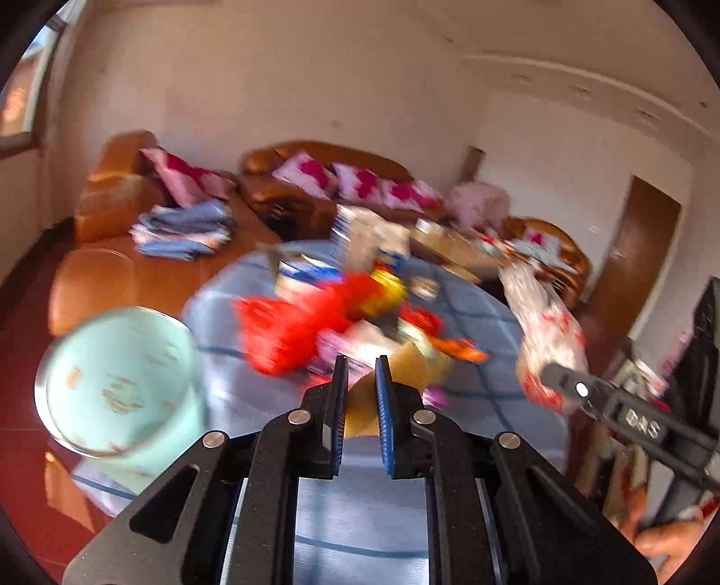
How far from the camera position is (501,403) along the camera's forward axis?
0.298 metres

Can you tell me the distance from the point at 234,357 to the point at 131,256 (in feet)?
2.717

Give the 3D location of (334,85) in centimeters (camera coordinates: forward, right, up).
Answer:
(226.9, -26.9, 217.2)

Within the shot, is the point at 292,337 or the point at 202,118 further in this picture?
the point at 202,118

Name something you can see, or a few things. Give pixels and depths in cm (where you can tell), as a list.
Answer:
- round pale-green bin (121,378)
- desk (473,392): 31.0 cm

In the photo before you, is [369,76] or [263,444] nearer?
[263,444]

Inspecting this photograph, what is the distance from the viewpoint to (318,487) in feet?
0.553

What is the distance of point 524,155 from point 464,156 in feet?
3.218

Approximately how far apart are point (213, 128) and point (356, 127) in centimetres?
152.6

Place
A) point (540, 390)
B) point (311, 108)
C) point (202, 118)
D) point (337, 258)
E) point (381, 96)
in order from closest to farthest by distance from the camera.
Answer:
1. point (540, 390)
2. point (337, 258)
3. point (202, 118)
4. point (311, 108)
5. point (381, 96)

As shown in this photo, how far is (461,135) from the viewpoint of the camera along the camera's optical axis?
351.8 centimetres

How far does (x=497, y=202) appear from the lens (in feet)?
11.326

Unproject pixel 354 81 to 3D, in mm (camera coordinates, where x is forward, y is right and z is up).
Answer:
(2329, -61, 2297)

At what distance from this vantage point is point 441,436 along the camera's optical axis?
0.218 ft

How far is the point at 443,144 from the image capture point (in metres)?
3.429

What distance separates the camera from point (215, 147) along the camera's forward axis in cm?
202.6

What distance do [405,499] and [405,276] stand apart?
0.437 m

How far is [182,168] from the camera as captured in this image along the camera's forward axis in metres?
1.169
